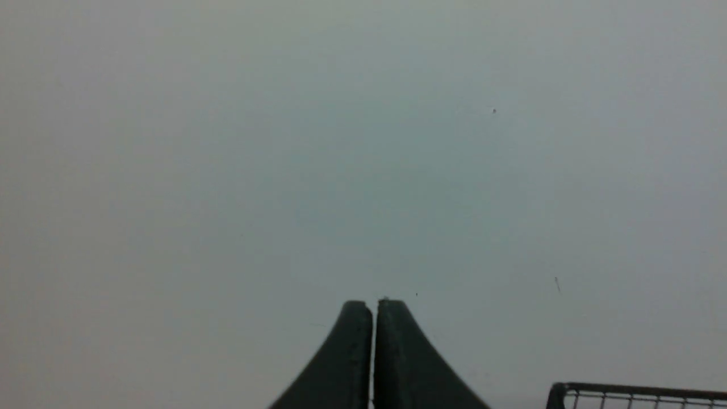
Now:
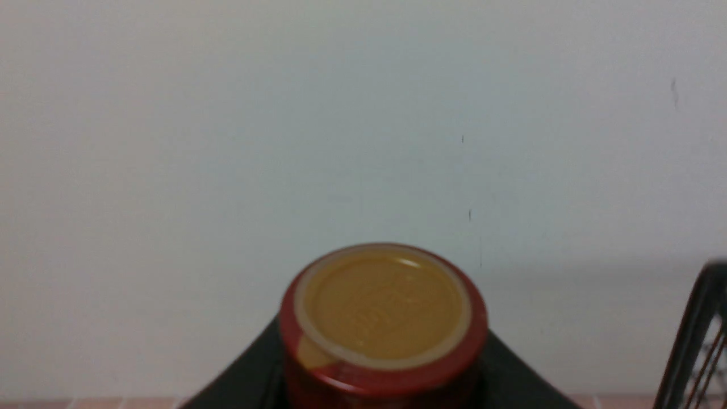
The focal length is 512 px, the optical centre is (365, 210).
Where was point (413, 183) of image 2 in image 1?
[374, 297]
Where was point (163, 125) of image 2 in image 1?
[201, 232]
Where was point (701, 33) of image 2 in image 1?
[568, 223]
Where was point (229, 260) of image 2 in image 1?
[221, 341]
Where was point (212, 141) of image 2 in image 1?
[234, 247]
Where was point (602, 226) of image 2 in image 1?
[506, 346]
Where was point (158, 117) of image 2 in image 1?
[199, 226]
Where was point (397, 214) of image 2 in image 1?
hidden
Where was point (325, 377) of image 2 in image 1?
moved
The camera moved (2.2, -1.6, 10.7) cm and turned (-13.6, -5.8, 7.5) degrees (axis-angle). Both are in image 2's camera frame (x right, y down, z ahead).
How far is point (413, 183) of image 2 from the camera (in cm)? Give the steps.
Match in image 1: (374, 297)
Lens distortion: small
With the camera's turn undone = (374, 297) rotated by (13.6, 5.8, -7.5) degrees = (429, 170)
Shift in x = 429 - 413 = 16 px
Pixels from centre = 429 - 365 = 64 px
Depth = (focal length · move right - pixels from centre · move ahead) / shift = (512 · 2.2 - 64 · 10.7) / 16 = (1126.4 - 684.8) / 16 = 441.6 / 16 = 27.6 cm
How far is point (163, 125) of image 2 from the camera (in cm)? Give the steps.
Match in image 1: (201, 232)
Lens distortion: small
With the camera's turn undone = (201, 232) rotated by (13.6, 5.8, -7.5) degrees = (251, 128)
Shift in x = 251 - 163 = 88 px
Pixels from centre = 251 - 365 = -114 px
Depth = (focal length · move right - pixels from centre · move ahead) / shift = (512 · 2.2 - (-114) · 10.7) / 88 = (1126.4 - (-1219.8)) / 88 = 2346.2 / 88 = 26.7 cm
